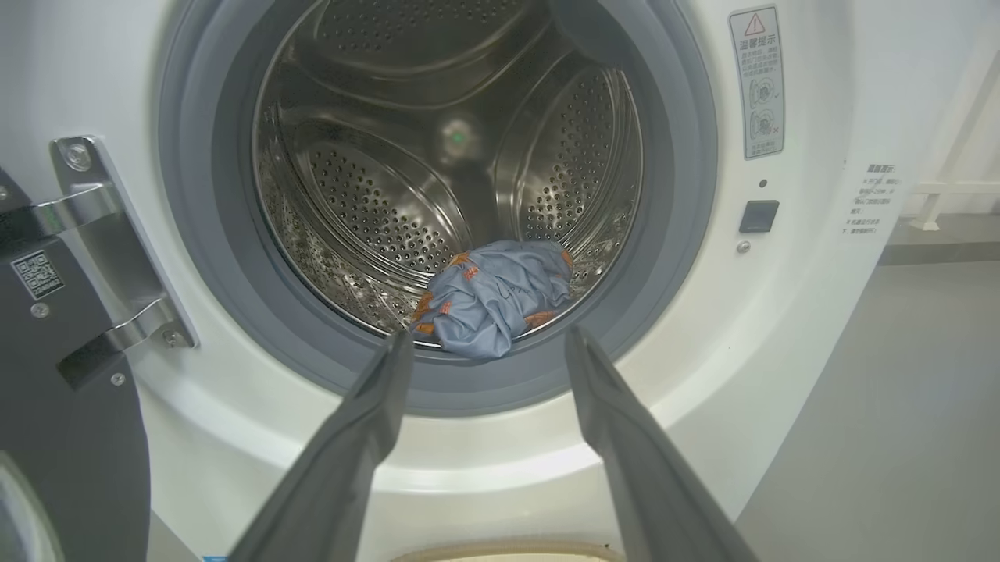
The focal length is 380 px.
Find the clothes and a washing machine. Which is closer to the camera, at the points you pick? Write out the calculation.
Clothes: at (496, 296), depth ~ 36.1 cm
Washing machine: at (805, 328), depth ~ 27.7 cm
Compare the depths: 27.7 < 36.1
Closer to the camera: washing machine
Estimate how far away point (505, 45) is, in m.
0.450
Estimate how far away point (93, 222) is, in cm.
19.8
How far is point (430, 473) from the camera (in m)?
0.341
